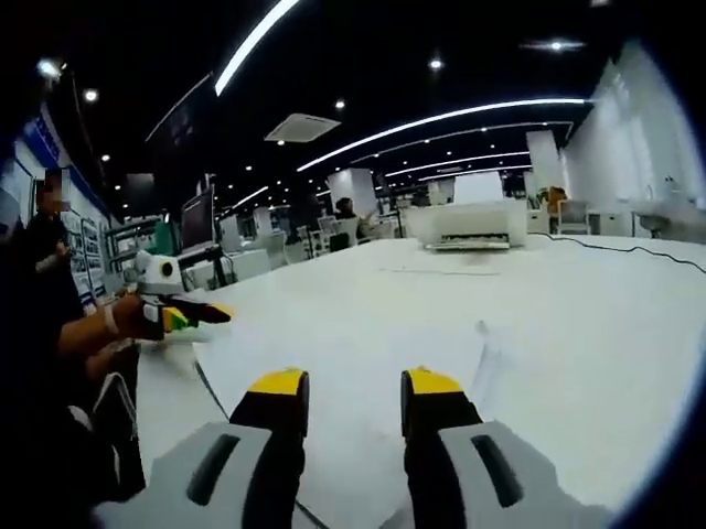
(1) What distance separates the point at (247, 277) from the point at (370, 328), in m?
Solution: The Euclidean distance from the point at (247, 277) to the point at (370, 328) measures 1.983 meters.
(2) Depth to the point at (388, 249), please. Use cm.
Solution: The point at (388, 249) lies at roughly 92.2 centimeters from the camera.
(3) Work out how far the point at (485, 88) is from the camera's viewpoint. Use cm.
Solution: The point at (485, 88) is at a depth of 242.0 centimeters.
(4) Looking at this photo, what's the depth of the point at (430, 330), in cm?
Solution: In this image, the depth of the point at (430, 330) is roughly 25.8 centimeters.
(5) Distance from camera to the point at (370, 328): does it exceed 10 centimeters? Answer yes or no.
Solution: Yes
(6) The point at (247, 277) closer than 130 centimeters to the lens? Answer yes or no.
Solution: No
